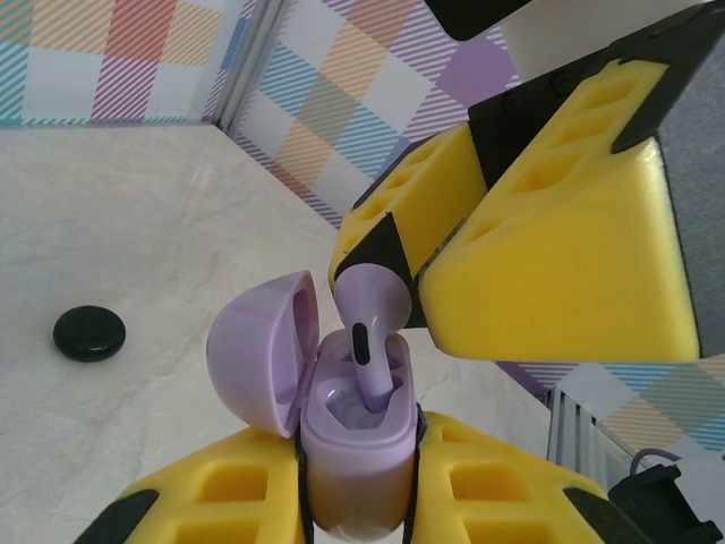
Prompt: Give the depth of the spot at pixel x=480, y=132 relative to the camera. Measure in m.
Response: 0.125

Prompt: Guess how far the spot at pixel x=606, y=455 is from the lens. Measure in m.
Response: 0.638

Prompt: How far is the spot at pixel x=343, y=56 from me, looking through this camera (m)?
Response: 0.707

Prompt: Figure out whether the spot at pixel x=182, y=164 or the spot at pixel x=281, y=93 is nearer the camera.
Response: spot at pixel x=182, y=164

Prompt: Kindly provide the distance between the spot at pixel x=182, y=164 and the spot at pixel x=606, y=455. Measure in m.
Response: 0.732

Prompt: distance from the spot at pixel x=343, y=56 to the spot at pixel x=480, y=132 (m)?
Response: 0.659

Prompt: For this image, determine the depth of the spot at pixel x=182, y=98. Measure in m.
Response: 0.716

Prompt: What depth would a depth sensor at the camera report for the spot at pixel x=41, y=338 (m)?
Response: 0.332

